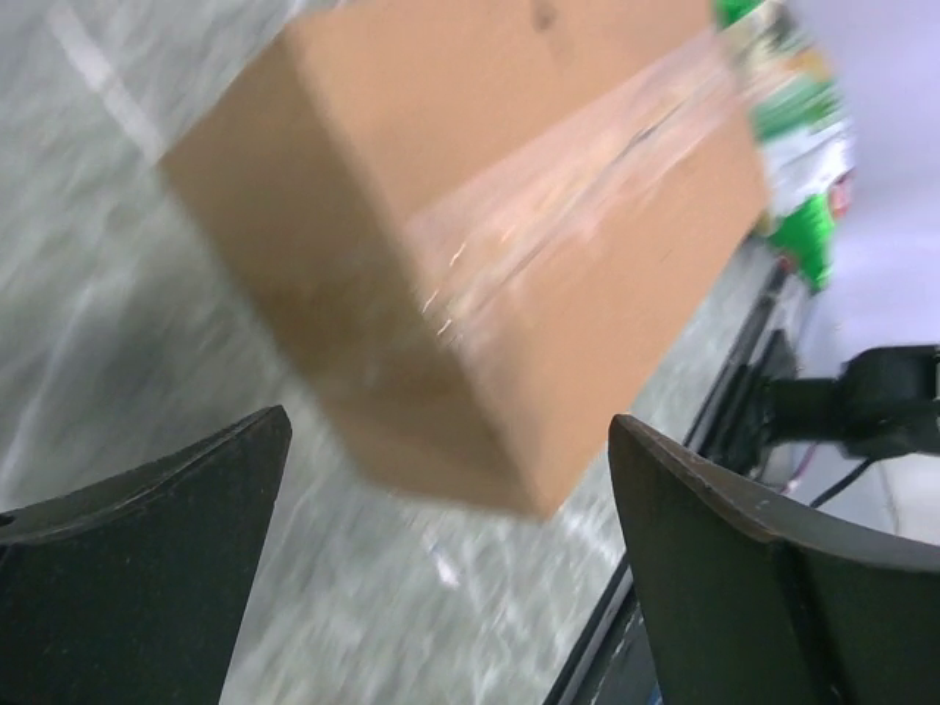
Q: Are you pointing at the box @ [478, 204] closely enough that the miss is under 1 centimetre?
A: no
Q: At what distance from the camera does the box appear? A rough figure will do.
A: The depth at the box is 17 centimetres.
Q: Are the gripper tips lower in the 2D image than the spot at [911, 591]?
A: No.
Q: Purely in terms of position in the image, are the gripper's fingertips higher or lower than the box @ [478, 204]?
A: In the image, the gripper's fingertips appear lower than the box @ [478, 204].
